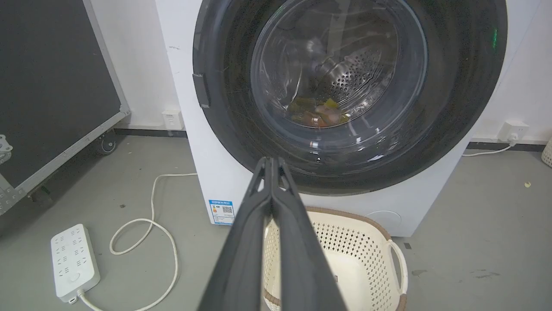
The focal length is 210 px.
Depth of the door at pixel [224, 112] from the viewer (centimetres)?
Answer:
40.8
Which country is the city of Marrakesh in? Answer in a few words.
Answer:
Morocco
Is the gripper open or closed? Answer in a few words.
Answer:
It looks closed.
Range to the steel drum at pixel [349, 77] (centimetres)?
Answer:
41.3
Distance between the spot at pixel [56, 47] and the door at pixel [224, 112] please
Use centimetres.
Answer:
80.8
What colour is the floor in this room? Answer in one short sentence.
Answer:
The floor is grey.
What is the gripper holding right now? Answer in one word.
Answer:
Nothing
